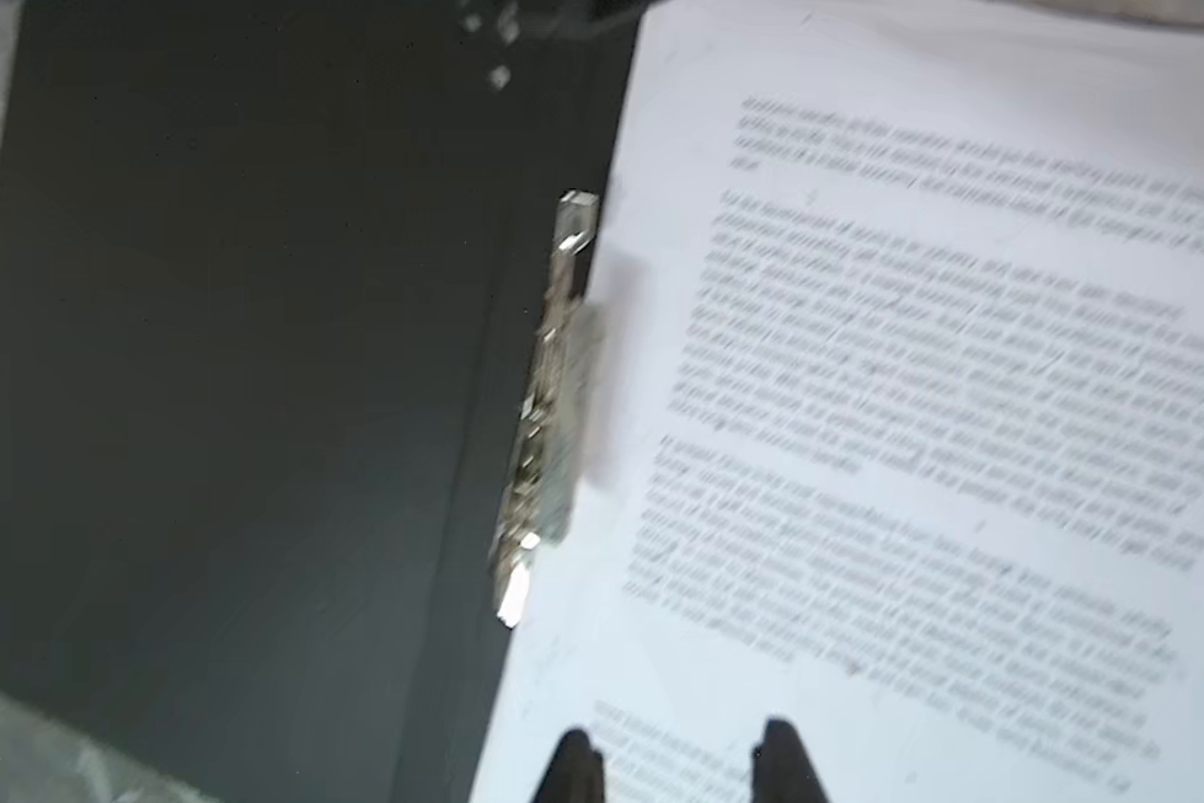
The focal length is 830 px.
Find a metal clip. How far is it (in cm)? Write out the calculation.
Position in the image: (535, 513)
Opposite edges: (513, 626), (595, 195)
Size in pixels = √((595 - 513)² + (626 - 195)²) = 439 px
Actual size ≈ 13.5 cm
Distance = focal length × actual size / size in pixels = 830 × 13.5 / 439 = 25.5 cm
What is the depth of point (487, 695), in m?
0.275
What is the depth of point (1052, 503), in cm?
21.5
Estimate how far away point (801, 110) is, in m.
0.242
